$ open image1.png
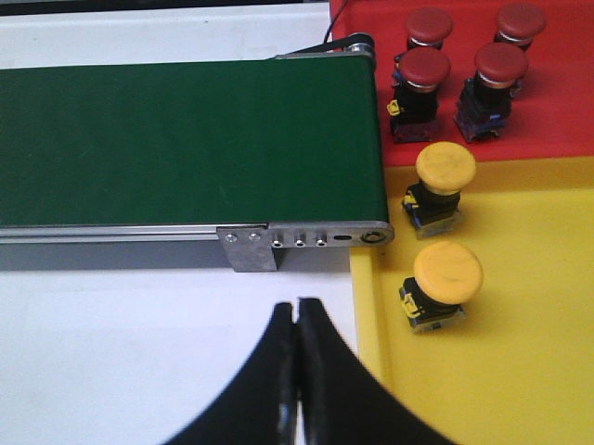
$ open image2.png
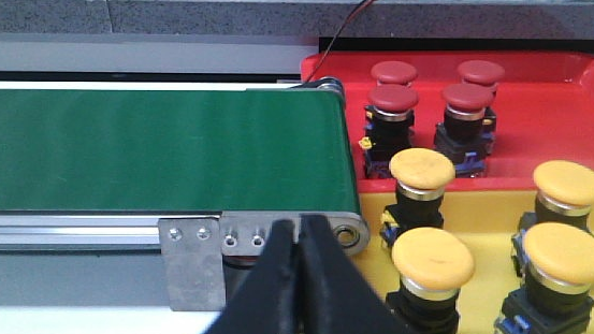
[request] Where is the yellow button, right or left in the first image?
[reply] right
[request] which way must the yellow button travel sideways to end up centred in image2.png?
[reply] left
